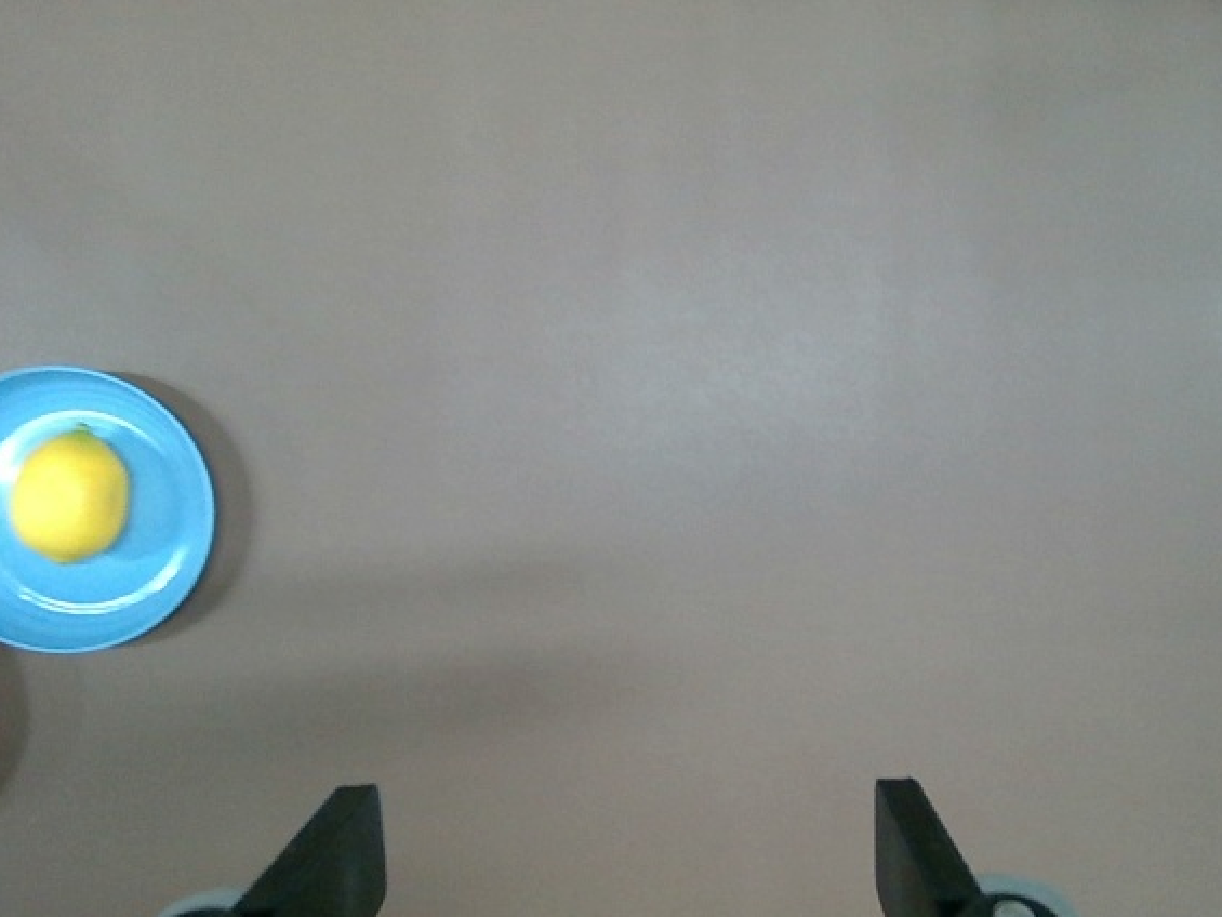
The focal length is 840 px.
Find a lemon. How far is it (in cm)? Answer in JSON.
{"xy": [68, 504], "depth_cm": 53.7}
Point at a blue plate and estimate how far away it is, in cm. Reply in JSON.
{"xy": [59, 608], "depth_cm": 58.8}
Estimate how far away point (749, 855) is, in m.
0.656
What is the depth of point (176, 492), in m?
0.594
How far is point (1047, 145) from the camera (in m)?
0.644
